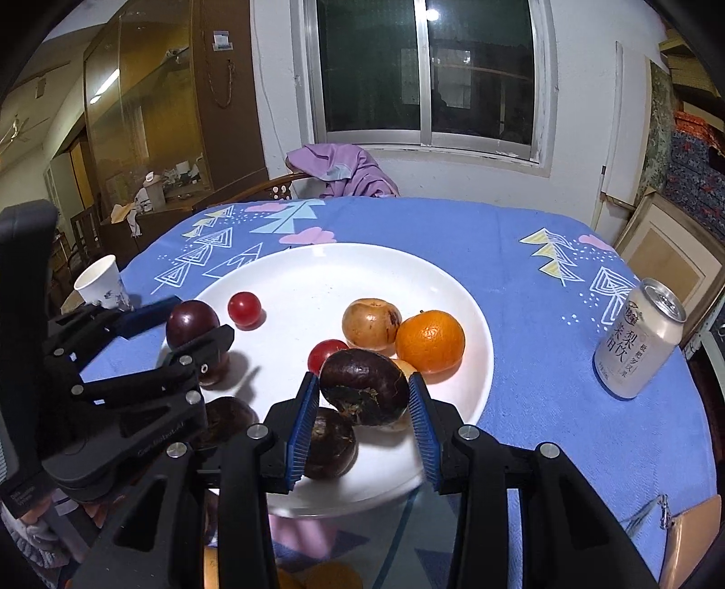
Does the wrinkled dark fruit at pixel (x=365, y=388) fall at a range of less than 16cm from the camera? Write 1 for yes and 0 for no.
1

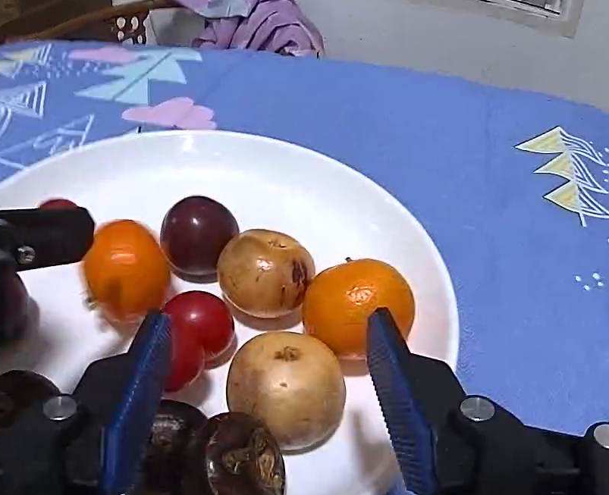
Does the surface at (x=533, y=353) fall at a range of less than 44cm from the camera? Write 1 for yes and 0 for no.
1

